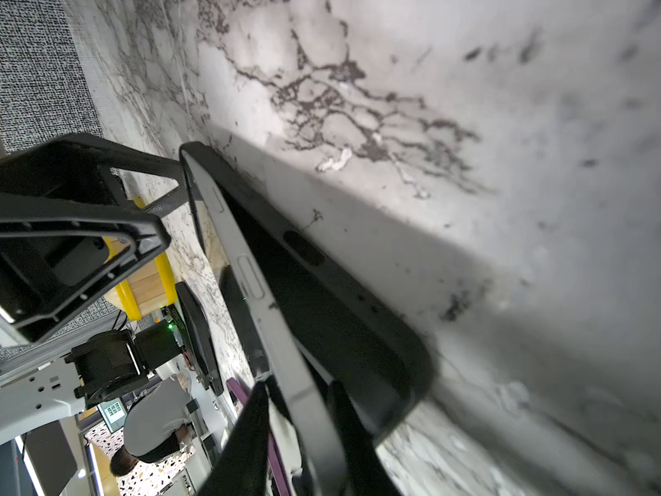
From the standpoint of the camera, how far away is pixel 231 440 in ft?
0.218

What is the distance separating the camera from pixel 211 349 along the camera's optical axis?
326 mm

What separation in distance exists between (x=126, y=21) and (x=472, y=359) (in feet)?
0.836

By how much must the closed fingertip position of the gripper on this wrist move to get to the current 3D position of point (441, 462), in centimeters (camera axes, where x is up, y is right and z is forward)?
(-1.7, 4.7, 0.0)

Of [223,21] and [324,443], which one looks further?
[223,21]

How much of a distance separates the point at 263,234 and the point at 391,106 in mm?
59

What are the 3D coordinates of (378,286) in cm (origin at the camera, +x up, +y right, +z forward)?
(-1.1, 1.4, 8.8)

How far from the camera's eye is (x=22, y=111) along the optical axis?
38.7cm

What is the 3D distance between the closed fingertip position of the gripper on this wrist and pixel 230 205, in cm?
7.2

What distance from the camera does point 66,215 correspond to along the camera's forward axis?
3.88 inches

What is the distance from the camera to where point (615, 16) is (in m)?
0.039

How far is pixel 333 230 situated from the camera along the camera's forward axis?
0.306 ft

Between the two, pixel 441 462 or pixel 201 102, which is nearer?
pixel 441 462

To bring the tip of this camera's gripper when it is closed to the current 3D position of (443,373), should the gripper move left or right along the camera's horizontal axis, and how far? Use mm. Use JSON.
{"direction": "right", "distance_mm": 42}

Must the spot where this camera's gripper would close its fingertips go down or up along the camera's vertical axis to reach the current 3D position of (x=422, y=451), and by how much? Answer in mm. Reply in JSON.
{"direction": "down", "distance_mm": 18}

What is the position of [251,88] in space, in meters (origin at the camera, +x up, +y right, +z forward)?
(0.055, -0.029, 0.097)

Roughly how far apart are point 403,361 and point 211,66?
0.128 metres

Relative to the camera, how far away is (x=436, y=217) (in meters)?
0.066

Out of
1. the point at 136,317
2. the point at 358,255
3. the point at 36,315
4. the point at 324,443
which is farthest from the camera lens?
the point at 136,317

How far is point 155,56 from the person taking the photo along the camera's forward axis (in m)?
0.150

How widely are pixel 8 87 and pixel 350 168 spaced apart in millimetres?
612

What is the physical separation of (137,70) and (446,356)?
0.806ft

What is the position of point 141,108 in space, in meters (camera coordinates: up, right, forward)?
(0.106, -0.154, 0.206)

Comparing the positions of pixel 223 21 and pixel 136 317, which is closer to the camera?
pixel 223 21

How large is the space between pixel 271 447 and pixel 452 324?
0.618ft

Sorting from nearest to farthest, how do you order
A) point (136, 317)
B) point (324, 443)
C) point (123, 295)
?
point (324, 443), point (123, 295), point (136, 317)

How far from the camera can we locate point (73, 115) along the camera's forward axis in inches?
17.16
